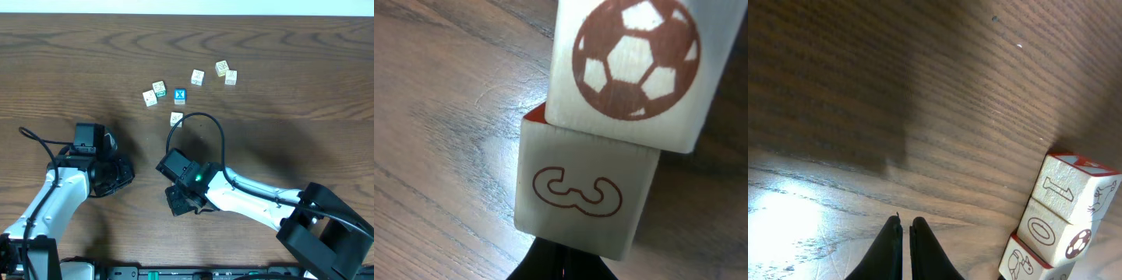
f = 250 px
Camera view: the football at (1054,234) left or right of the gripper?
A) right
B) left
A
Operator question: how far should I jog the arm left/right and up/down to center on the animal drawing at (1020,265)?
A) left: 7.6 cm, then up: 7.4 cm
B) left: 7.6 cm, then down: 7.4 cm
C) right: 7.6 cm, then up: 7.4 cm
D) right: 7.6 cm, then down: 7.4 cm
D
L/R offset to the red-topped block at (1076,190) from the tips?
A) left: 9.2 cm
B) right: 9.2 cm
B
quick one: wrist camera frame, up or down for the fingers to point at the football at (1054,234)
A) down
B) up
A
Along the direction of approach, how far does the red-topped block at (1076,190) lie ahead of the tips?
A) 2.2 cm
B) 3.8 cm
B
